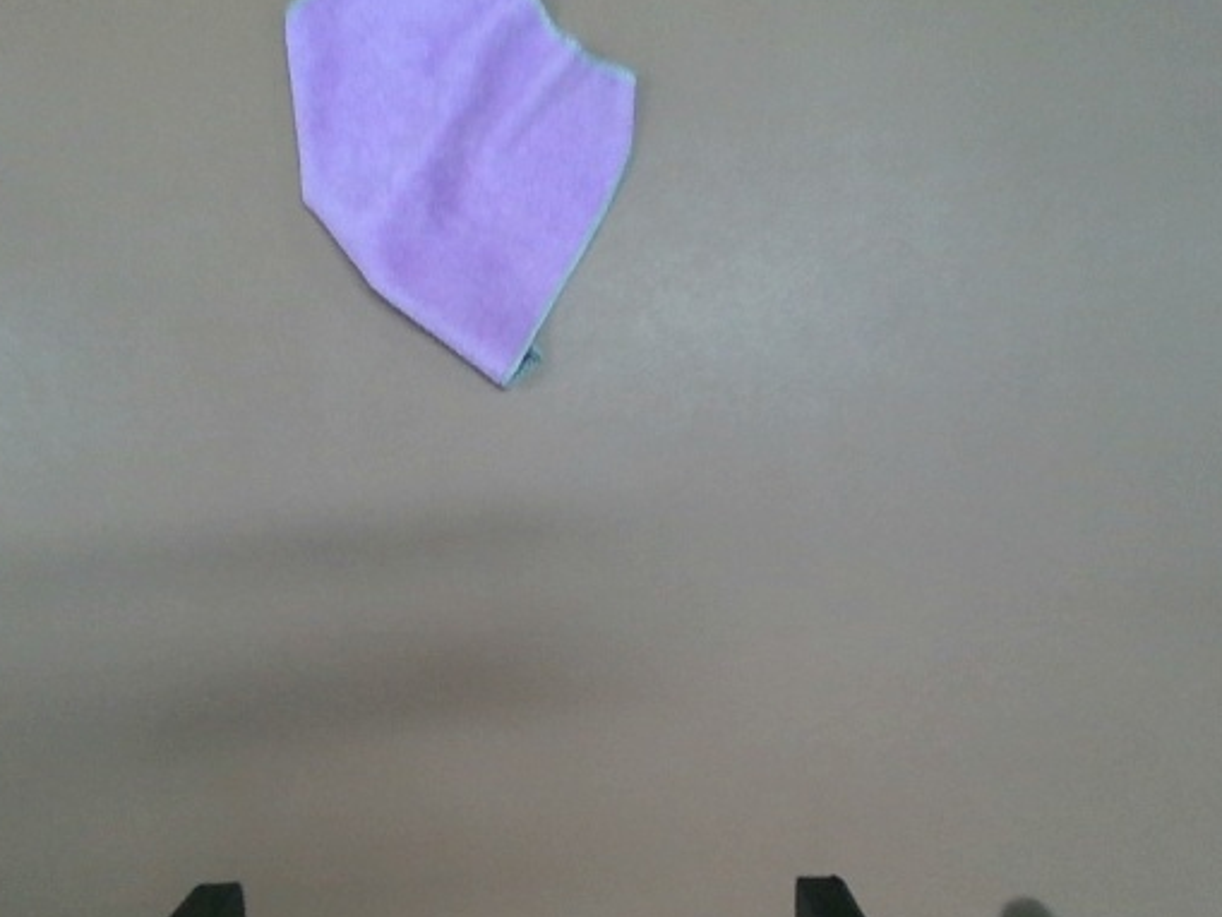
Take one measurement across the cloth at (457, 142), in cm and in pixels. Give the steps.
Physical size ≈ 21.6 cm
Edges: (288, 13), (587, 242)
Size in the image = sqrt((587 - 288)^2 + (242 - 13)^2) = 377 px
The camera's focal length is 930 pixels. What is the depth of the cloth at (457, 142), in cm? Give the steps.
Depth = focal length * physical size / size in the image = 930 * 21.6 / 377 = 53.3 cm
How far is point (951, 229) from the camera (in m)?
0.56
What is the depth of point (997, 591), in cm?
58.9
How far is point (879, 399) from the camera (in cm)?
57.1
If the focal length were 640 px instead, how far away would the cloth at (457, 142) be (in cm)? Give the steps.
Depth = focal length * physical size / size in the image = 640 * 21.6 / 377 = 36.7 cm
